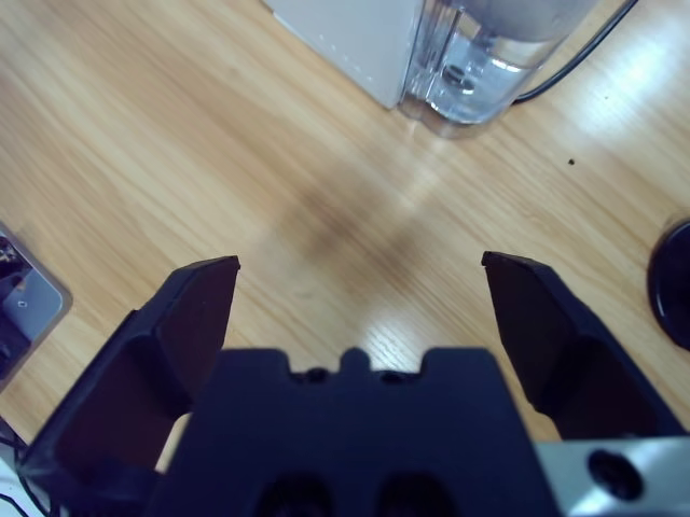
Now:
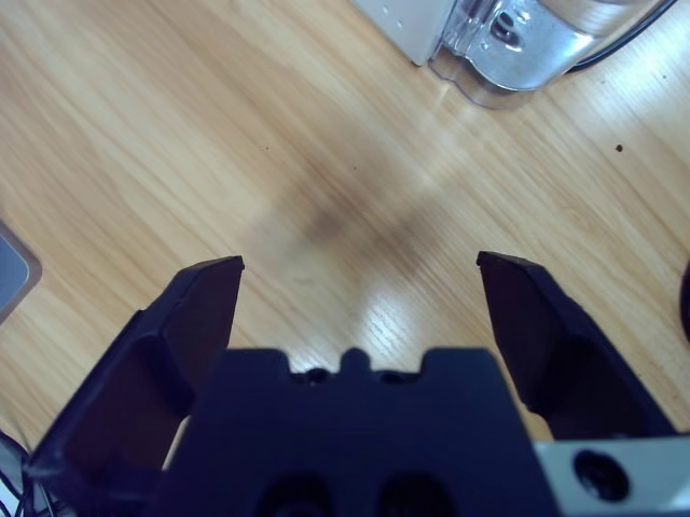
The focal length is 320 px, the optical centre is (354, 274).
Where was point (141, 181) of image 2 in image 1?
[160, 218]
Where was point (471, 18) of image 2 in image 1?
[426, 69]
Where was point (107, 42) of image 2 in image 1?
[129, 106]
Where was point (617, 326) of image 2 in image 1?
hidden
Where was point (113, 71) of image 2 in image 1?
[135, 129]
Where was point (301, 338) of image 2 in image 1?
[303, 347]
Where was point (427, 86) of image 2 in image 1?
[398, 125]
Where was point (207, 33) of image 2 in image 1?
[213, 95]
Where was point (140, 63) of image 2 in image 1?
[158, 121]
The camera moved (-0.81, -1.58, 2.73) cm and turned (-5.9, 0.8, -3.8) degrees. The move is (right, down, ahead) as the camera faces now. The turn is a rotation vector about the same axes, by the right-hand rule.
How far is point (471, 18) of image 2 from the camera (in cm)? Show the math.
Match in image 1: (426, 69)
Lens distortion: small
Without the rotation = (426, 69) rotated by (5.9, -0.8, 3.8) degrees = (442, 26)
Parallax in x = 442 − 471 = -29 px
Pixels from centre = 442 − 354 = 88 px
Depth = (focal length × move right − pixels from centre × move ahead) ÷ parallax = (320 × (-0.81) − 88 × 2.73) ÷ (-29) = (-259.2 − 240.24) ÷ (-29) = -499.44 ÷ (-29) = 17.2 cm
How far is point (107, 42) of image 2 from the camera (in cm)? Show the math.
Match in image 1: (129, 106)
Lens distortion: too large to triangulate
Depth by eye ≈ 20.3 cm
